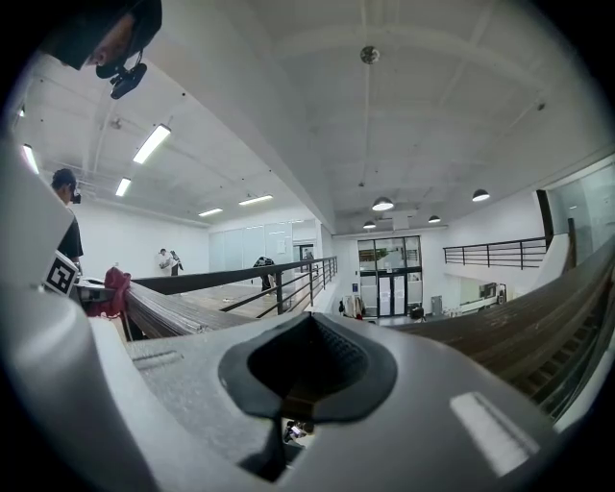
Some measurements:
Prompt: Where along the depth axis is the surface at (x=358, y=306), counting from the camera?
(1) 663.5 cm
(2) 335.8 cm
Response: 1

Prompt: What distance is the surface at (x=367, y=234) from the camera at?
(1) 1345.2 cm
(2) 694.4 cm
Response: 2

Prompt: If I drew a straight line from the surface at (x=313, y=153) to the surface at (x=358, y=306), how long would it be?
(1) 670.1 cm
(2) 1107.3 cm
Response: 1

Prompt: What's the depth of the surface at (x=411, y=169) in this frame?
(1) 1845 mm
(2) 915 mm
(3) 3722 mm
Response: 3

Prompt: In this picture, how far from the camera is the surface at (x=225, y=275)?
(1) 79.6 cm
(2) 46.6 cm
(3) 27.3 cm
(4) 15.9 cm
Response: 1

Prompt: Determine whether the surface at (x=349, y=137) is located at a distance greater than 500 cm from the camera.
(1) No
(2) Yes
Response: 1

